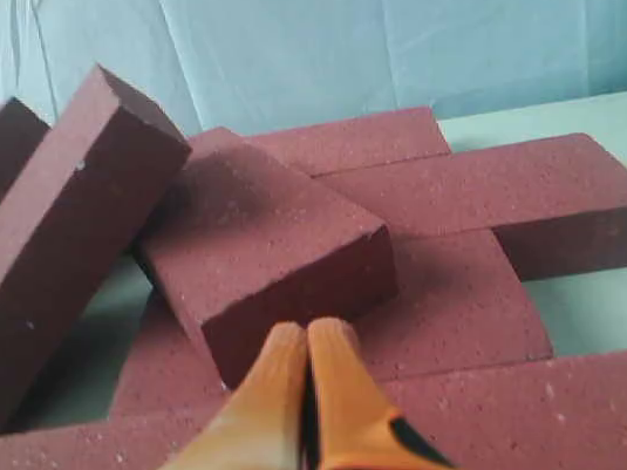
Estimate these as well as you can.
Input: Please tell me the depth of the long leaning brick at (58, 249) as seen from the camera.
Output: 13.0 inches
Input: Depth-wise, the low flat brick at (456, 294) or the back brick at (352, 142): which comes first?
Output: the low flat brick
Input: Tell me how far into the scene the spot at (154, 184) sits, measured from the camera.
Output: 13.3 inches
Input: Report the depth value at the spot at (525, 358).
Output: 11.4 inches
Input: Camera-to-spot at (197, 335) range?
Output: 12.0 inches
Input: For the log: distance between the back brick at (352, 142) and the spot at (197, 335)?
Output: 11.4 inches
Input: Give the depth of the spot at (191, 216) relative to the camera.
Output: 14.7 inches
